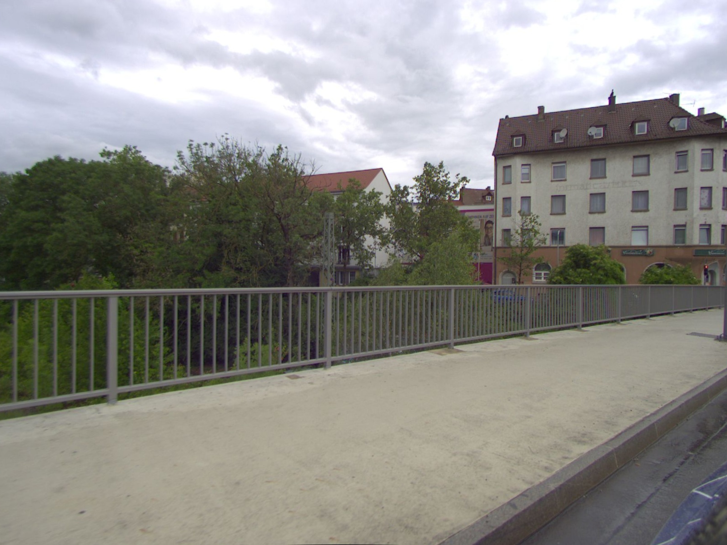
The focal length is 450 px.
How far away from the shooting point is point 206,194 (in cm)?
3509

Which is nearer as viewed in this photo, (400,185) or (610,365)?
(610,365)

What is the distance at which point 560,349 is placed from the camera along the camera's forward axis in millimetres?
7796

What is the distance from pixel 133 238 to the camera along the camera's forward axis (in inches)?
1534

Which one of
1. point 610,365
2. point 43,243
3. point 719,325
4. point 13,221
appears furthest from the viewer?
point 13,221

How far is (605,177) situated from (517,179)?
7.63 m

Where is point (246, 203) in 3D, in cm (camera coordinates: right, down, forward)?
(-985, -555, 3727)

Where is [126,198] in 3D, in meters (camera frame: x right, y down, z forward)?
(-21.63, -6.50, 40.17)

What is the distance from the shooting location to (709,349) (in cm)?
842

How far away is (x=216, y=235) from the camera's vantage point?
3578 centimetres

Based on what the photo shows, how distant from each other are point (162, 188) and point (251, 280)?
14.1 metres

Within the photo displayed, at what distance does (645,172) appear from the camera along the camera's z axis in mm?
41741

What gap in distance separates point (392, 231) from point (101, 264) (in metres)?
26.5

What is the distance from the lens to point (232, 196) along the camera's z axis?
34.2 meters

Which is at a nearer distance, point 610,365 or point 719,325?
point 610,365

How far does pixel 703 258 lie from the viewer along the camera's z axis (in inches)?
1573

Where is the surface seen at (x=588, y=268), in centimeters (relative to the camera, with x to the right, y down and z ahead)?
(1451, -25, 2976)

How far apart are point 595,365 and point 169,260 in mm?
28956

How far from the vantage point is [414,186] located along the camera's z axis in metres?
38.8

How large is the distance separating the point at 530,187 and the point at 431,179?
13.6 m

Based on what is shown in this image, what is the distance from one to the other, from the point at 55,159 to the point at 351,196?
3317cm

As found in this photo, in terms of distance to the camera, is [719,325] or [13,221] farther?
[13,221]

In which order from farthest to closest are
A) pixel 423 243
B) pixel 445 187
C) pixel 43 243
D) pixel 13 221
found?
pixel 13 221, pixel 43 243, pixel 445 187, pixel 423 243
